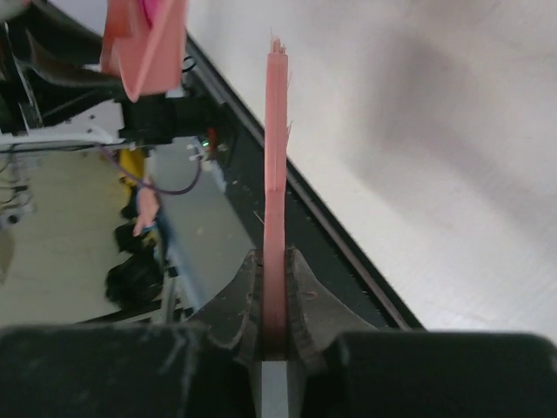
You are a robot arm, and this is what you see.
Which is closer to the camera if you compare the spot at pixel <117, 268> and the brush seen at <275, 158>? The brush seen at <275, 158>, it seems.
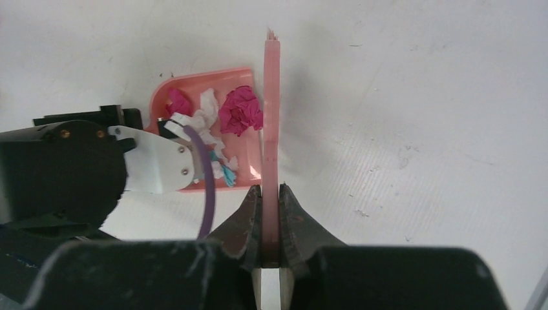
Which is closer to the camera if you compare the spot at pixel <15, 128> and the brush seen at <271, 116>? The brush seen at <271, 116>, it seems.
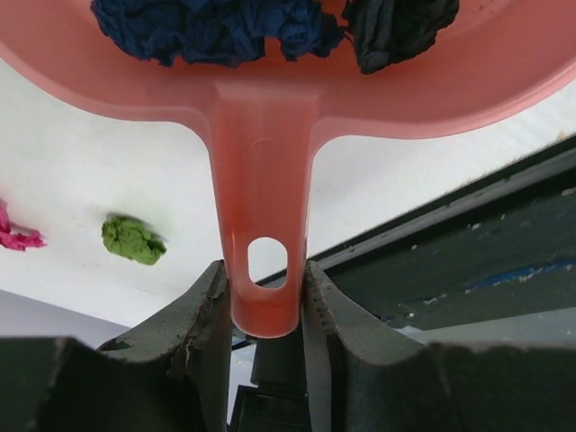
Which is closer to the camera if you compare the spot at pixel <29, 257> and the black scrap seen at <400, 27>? The black scrap seen at <400, 27>, it seems.
